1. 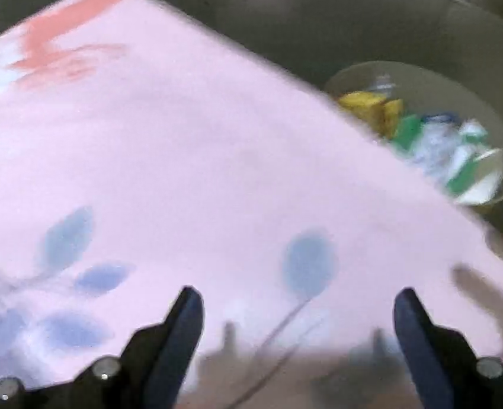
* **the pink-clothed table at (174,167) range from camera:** 21.6 cm
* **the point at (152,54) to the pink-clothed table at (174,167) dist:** 12.6 cm
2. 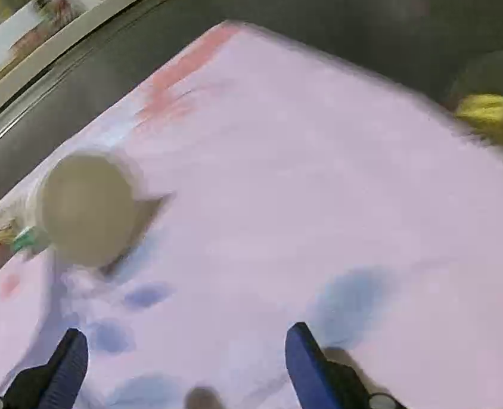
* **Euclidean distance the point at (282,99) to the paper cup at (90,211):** 15.2 cm
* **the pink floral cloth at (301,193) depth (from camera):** 19.1 cm
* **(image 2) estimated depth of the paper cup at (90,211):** 20.6 cm
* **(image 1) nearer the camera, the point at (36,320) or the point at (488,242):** the point at (36,320)
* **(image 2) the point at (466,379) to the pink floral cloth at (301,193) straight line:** 12.1 cm
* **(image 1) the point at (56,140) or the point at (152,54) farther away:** the point at (152,54)
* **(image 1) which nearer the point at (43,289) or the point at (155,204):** the point at (43,289)
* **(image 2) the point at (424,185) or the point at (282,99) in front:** the point at (424,185)
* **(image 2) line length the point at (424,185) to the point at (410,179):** 0.8 cm
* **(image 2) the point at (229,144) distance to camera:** 24.9 cm
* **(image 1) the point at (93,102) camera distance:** 24.4 cm
